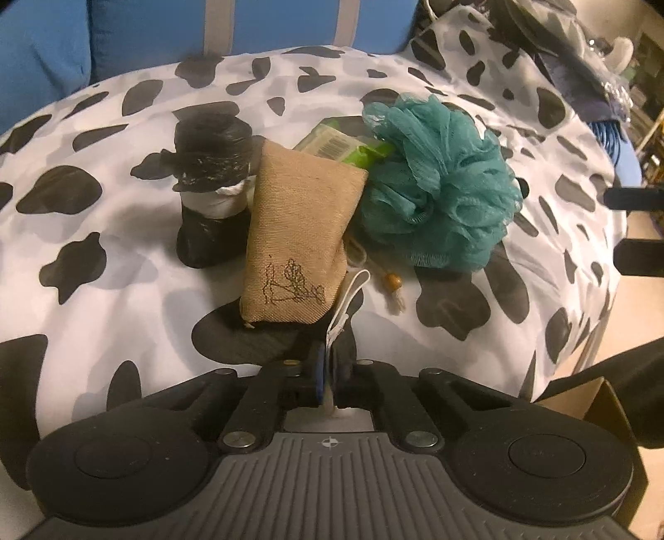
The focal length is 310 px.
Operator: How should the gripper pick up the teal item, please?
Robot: Close the jaws gently around its bunched middle, as the loose mesh could snag or slip.
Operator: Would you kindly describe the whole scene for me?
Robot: A gripper reaches toward a few items resting on a white cloth with black, cow-like patches. They include a tan woven pouch, a teal mesh puff, a green packet and something wrapped in shiny black material. Blue cushions sit behind the cloth, and more clutter is visible off to the right.
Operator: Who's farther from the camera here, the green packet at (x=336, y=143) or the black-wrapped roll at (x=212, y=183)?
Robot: The green packet.
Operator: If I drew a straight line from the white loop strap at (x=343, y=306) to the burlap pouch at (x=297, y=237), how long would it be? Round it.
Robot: 2 inches.
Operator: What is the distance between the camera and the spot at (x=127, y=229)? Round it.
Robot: 7 inches.
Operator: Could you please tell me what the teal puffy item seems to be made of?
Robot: Soft plastic mesh netting
